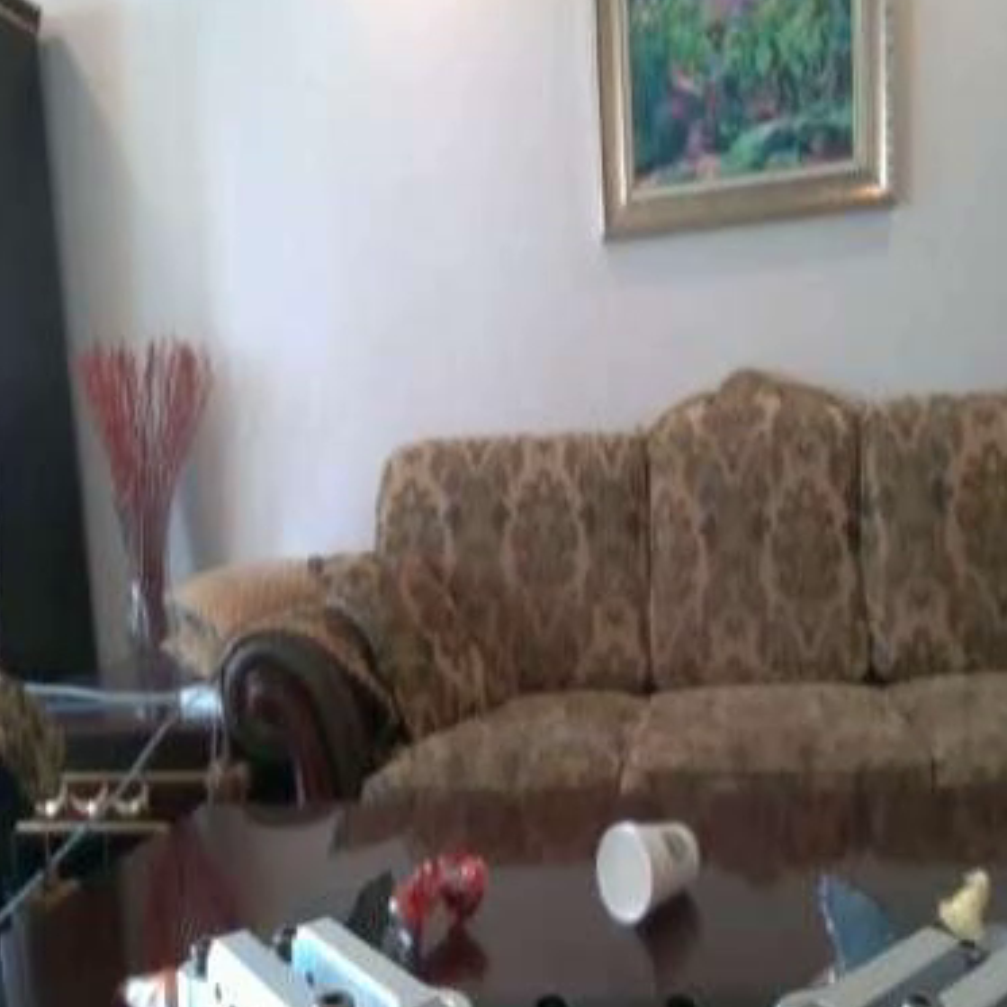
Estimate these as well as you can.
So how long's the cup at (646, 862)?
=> 108 mm
